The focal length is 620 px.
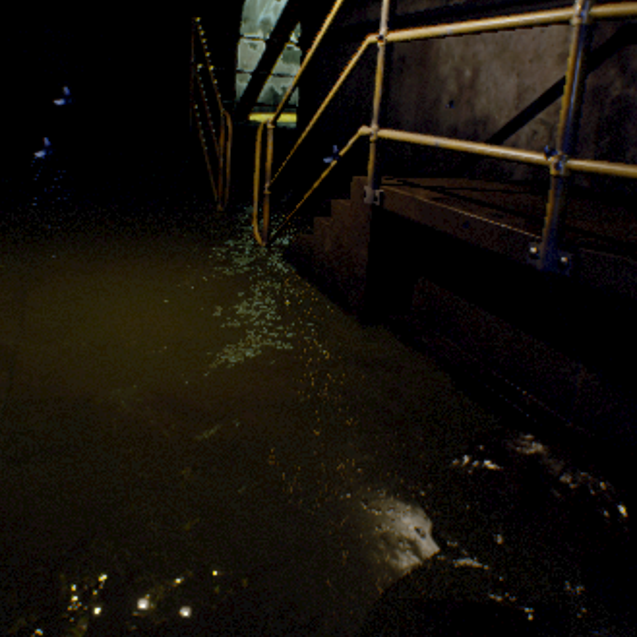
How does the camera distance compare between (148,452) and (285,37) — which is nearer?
(148,452)

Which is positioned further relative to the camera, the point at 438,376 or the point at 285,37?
the point at 285,37

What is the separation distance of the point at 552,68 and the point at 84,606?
371 cm

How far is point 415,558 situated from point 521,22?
1.80 m

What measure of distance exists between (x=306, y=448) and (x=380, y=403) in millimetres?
549

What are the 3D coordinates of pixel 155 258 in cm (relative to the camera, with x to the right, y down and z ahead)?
(-136, -53, 513)

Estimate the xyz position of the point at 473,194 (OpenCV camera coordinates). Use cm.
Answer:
(75, -62, 298)

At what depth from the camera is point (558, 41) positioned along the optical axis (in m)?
3.67

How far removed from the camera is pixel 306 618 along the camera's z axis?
6.07 ft

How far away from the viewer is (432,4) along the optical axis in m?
4.82

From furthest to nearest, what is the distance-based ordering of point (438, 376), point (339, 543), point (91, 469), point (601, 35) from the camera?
point (601, 35) → point (438, 376) → point (91, 469) → point (339, 543)

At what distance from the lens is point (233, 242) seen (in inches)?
219

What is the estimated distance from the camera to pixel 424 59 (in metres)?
5.02

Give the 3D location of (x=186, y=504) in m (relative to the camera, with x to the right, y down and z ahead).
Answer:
(-0.46, 0.62, 2.25)

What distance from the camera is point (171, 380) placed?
3.10m

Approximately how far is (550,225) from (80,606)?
178cm

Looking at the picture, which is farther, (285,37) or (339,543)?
(285,37)

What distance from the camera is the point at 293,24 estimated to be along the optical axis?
469 inches

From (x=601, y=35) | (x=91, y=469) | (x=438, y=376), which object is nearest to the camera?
(x=91, y=469)

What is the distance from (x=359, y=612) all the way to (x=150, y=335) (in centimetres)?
215

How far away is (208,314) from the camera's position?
3.99 m

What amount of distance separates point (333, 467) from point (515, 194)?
1.61 meters

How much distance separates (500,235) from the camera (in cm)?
227
